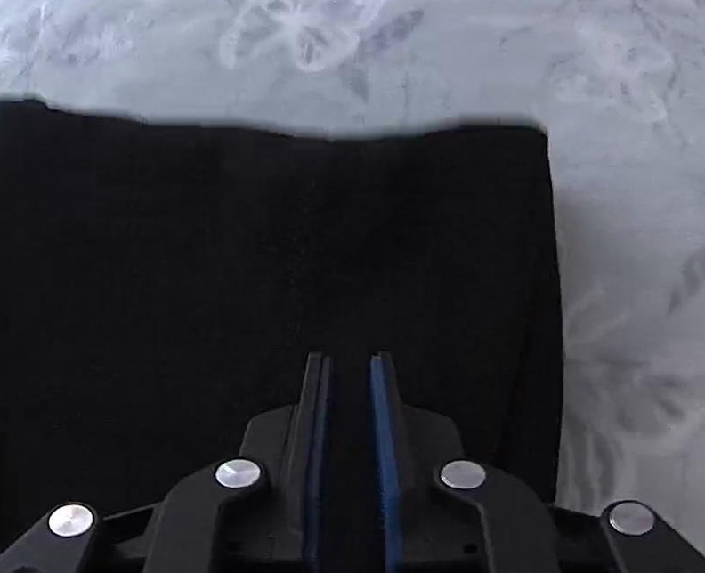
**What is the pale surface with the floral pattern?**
It looks like a patterned cloth or sheet spread out flat.

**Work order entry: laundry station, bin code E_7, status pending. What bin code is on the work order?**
The bin code is E_7.

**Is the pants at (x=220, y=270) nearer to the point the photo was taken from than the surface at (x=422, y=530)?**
No

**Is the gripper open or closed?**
The gripper is slightly open, with a narrow gap between its fingers.

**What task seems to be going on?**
Handling or folding a garment

